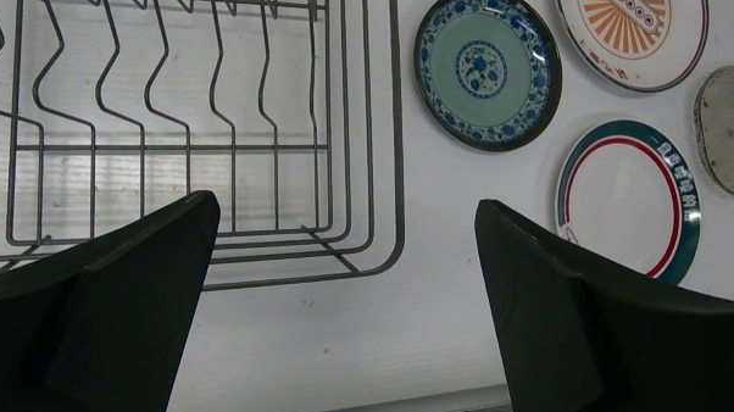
Which do the jaws come closer to, the rimmed plate near (x=627, y=198) or the small teal-patterned plate near (x=487, y=55)?
A. the rimmed plate B. the small teal-patterned plate
Answer: B.
The dish rack near (x=185, y=12) - right of the hand or not?
A. Yes B. No
Answer: B.
Work out how far the dish rack near (x=185, y=12) is from the camera's viewpoint.
A. 23 centimetres B. 58 centimetres C. 36 centimetres
Answer: C.
